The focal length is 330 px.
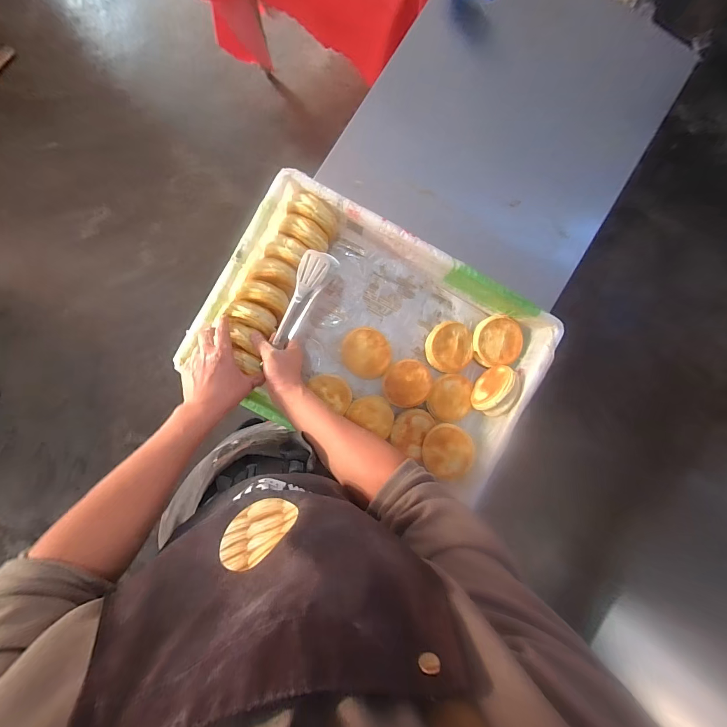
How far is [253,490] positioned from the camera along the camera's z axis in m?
0.377

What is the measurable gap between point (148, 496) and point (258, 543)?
18.3 centimetres

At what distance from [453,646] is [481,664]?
1.8 cm

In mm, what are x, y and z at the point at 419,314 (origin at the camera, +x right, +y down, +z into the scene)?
(122, -107, 713)

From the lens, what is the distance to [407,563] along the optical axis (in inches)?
11.20

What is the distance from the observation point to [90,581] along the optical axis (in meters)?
0.325

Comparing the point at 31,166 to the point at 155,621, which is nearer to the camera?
the point at 155,621

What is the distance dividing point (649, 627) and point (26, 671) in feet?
6.983

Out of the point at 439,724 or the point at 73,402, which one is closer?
the point at 439,724

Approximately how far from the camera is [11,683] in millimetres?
207

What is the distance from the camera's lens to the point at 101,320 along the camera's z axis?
60.77 inches

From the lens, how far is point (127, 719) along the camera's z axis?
187 mm

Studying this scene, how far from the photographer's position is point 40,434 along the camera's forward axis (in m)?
1.472

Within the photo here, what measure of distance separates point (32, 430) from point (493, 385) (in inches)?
75.99

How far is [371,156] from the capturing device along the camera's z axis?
3.167 feet

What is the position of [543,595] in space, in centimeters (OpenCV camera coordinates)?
(93.2, 120.5, 169.8)

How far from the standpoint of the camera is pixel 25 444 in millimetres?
1450

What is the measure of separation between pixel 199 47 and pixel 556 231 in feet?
5.134

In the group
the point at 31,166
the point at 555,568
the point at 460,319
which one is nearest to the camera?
the point at 460,319

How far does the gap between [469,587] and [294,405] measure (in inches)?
13.39

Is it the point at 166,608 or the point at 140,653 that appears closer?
the point at 140,653

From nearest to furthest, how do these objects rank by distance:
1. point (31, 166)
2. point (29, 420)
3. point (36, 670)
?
point (36, 670)
point (31, 166)
point (29, 420)

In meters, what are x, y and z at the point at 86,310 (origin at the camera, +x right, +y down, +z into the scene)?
(-1.270, -0.245, 1.501)
